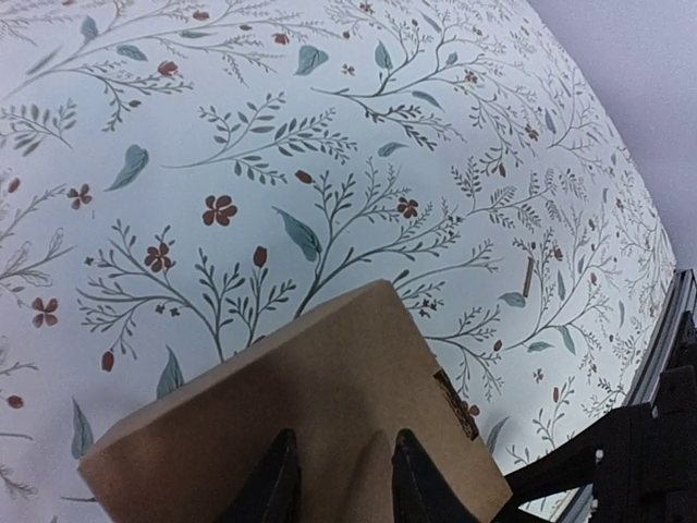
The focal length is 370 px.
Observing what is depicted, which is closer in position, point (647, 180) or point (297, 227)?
point (297, 227)

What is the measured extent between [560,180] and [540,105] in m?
0.091

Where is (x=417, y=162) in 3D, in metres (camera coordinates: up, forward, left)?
(0.058, 0.224, -0.045)

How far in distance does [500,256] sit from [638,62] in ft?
1.532

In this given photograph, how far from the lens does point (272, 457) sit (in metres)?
0.076

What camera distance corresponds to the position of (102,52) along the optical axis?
6.32 inches

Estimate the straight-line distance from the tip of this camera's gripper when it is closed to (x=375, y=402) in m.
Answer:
0.016

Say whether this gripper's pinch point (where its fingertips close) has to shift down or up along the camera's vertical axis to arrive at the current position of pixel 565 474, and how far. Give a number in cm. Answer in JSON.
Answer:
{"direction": "down", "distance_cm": 4.6}

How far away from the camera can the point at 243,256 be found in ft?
0.541

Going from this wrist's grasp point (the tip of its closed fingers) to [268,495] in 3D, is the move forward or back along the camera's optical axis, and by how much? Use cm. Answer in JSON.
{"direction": "back", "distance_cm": 3.0}

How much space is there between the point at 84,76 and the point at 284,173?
0.426 feet

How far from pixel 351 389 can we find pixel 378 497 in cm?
3.6

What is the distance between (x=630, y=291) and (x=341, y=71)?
346 mm

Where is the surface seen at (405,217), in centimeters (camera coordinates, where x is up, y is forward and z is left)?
(2.2, 20.8, -3.4)

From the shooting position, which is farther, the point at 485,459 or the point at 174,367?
the point at 174,367

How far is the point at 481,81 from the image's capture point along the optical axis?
28.9 cm

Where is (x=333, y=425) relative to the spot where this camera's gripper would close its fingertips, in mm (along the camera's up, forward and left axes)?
(5, 5, 4)

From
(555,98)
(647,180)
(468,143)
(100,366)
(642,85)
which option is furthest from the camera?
(647,180)

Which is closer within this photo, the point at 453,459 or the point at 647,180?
the point at 453,459

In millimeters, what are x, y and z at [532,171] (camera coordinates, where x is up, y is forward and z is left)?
(70, 277, -155)

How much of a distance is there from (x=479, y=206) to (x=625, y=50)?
0.458 m

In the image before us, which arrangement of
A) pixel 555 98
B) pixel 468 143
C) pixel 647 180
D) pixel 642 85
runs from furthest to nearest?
pixel 647 180
pixel 642 85
pixel 555 98
pixel 468 143

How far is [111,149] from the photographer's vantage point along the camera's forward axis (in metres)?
0.151

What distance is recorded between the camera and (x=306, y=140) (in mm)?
196

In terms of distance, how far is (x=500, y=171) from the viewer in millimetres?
258

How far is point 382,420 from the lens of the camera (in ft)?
0.335

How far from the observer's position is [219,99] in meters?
0.182
